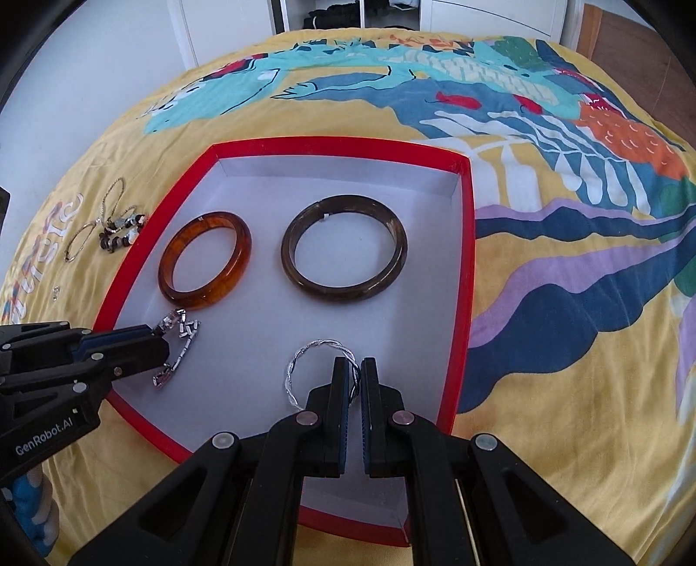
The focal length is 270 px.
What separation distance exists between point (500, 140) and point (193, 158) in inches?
12.37

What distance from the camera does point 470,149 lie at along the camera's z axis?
7.29 inches

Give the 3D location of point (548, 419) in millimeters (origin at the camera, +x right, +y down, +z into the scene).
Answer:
(104, 66, 105)

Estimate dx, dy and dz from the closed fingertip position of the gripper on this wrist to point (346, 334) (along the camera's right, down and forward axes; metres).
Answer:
(-0.005, -0.017, 0.008)

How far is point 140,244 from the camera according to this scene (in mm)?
142

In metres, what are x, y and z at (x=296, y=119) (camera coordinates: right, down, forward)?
(-0.062, -0.190, 0.237)

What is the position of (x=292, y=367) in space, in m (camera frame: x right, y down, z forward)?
(-0.032, 0.036, 0.132)

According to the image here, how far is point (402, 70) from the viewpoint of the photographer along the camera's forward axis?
316mm

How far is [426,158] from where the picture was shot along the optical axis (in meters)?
0.15

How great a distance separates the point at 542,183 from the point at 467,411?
190 mm

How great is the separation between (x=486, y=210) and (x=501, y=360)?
0.10 meters

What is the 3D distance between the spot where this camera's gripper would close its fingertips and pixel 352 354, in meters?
0.009

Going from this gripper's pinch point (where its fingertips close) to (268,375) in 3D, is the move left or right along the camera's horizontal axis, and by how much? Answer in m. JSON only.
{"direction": "left", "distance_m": 0.046}

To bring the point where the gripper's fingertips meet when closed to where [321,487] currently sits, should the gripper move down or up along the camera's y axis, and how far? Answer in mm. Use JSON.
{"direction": "down", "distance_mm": 54}

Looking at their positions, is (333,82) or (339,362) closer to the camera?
(339,362)

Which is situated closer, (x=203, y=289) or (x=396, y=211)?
(x=203, y=289)

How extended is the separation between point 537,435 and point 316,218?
0.608 feet

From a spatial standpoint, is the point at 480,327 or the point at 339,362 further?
the point at 480,327

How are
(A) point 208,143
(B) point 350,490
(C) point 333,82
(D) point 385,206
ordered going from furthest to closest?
(C) point 333,82
(A) point 208,143
(D) point 385,206
(B) point 350,490

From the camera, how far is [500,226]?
0.527ft

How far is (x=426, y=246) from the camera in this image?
151mm

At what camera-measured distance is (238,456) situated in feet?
0.20

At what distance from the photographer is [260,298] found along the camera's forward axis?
15.0cm

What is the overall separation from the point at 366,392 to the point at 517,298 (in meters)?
0.11

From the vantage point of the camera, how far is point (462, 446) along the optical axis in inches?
2.69

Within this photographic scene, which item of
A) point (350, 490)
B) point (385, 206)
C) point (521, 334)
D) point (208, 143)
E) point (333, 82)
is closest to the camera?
point (350, 490)

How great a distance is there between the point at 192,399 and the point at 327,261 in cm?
11.5
